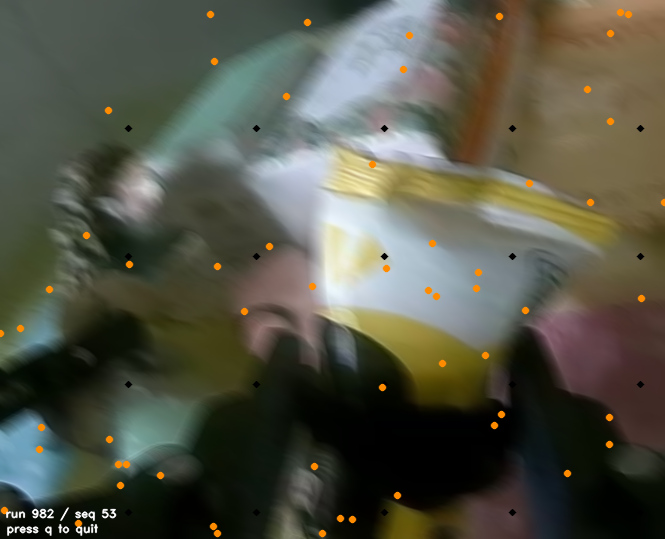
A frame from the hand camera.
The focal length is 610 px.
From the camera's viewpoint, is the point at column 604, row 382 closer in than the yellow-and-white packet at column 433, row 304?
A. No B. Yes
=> A
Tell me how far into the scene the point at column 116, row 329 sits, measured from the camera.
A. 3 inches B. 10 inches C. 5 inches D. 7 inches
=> B
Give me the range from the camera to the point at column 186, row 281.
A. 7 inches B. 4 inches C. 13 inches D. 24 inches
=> C
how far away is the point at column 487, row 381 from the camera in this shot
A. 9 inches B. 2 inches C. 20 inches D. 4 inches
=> D
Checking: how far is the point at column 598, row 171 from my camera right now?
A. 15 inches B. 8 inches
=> B
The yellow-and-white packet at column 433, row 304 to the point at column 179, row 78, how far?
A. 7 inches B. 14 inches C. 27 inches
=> C
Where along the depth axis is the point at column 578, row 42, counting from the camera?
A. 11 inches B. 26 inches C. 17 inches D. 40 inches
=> A
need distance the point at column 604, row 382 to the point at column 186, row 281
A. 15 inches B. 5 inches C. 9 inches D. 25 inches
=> C
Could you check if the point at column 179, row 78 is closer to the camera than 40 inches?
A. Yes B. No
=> A
